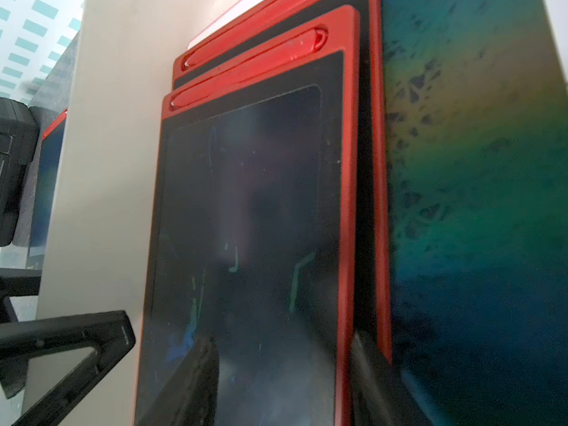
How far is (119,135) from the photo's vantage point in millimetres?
172

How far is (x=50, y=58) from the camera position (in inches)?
22.97

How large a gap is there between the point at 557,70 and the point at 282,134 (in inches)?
3.36

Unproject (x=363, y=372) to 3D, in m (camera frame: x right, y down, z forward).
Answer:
(0.020, 0.037, 0.083)

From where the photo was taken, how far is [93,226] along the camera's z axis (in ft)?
0.548

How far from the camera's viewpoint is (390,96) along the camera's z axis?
10.7cm

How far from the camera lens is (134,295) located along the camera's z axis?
7.05 inches

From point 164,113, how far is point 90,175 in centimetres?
5.3

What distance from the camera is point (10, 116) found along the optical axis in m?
0.539

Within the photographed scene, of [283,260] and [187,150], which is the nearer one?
[283,260]

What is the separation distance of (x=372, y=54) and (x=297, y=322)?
93mm

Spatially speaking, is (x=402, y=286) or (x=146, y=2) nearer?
(x=402, y=286)

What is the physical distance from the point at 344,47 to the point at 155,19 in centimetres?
13.4

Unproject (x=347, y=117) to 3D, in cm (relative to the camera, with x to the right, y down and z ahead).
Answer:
(2.2, -3.1, 10.3)

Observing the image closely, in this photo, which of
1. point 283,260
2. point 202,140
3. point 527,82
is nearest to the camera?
point 527,82

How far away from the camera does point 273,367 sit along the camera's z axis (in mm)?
114

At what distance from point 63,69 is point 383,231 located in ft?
1.990

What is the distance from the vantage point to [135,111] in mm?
178

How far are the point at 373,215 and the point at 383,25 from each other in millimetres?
68

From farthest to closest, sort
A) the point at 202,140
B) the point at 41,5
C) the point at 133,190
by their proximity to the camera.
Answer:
the point at 41,5
the point at 133,190
the point at 202,140

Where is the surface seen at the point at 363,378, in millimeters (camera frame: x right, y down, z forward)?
(20, 39, 82)

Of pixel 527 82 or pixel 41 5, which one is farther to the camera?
pixel 41 5

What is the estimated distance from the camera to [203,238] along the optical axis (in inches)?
5.85
